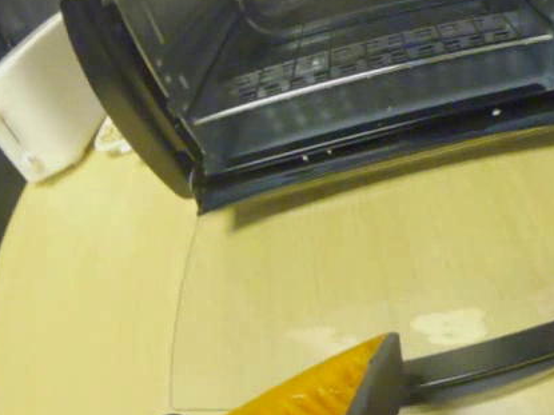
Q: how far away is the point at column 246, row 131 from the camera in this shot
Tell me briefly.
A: 30.3 cm.
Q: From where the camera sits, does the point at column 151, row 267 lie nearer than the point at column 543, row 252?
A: no
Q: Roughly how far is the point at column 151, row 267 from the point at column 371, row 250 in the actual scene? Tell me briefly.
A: Looks like 17.9 cm.
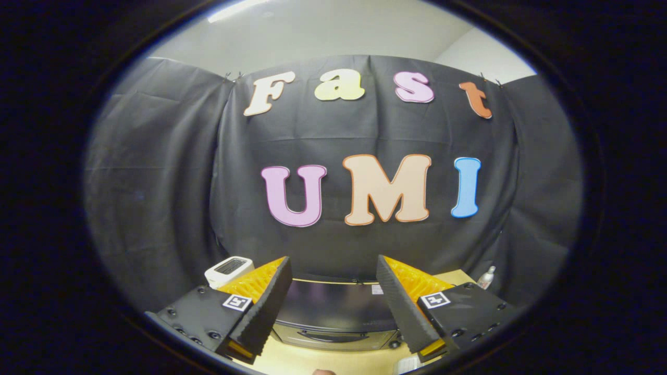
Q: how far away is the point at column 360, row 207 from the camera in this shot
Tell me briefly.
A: 67.6 cm.
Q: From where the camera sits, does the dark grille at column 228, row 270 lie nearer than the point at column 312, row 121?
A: yes
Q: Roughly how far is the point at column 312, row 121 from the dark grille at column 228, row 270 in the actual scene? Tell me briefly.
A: Looks like 79.6 cm.
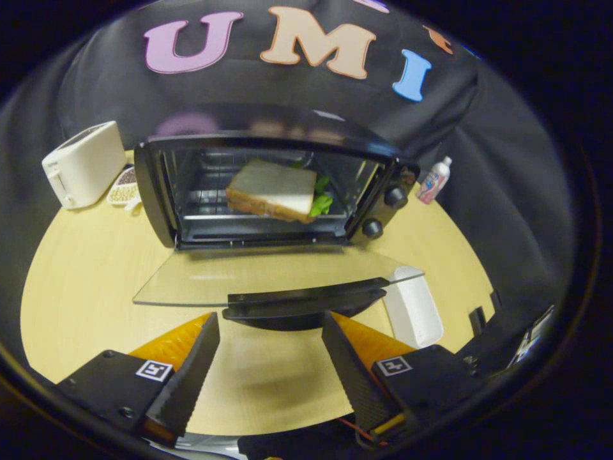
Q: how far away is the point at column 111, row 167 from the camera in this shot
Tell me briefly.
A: 30.7 cm.
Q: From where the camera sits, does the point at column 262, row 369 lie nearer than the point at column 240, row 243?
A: yes
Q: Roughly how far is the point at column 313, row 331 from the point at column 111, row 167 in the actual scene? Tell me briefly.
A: Looks like 56.9 cm.
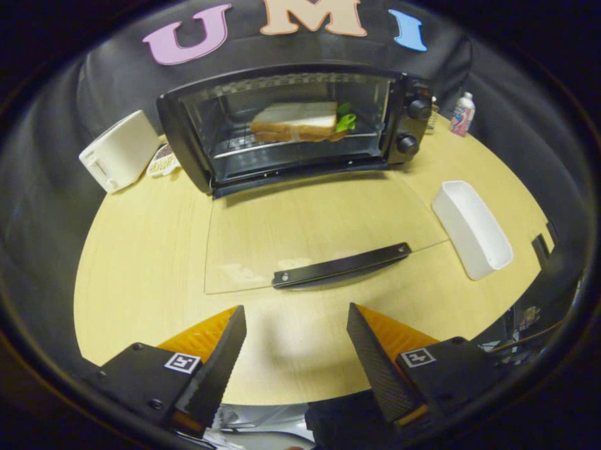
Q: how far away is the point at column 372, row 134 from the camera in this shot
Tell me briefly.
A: 26.4 cm.
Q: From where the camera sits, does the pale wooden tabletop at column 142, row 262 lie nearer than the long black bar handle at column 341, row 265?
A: no
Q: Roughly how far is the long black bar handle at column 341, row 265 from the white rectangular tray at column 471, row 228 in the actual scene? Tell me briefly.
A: Looks like 17.2 cm.
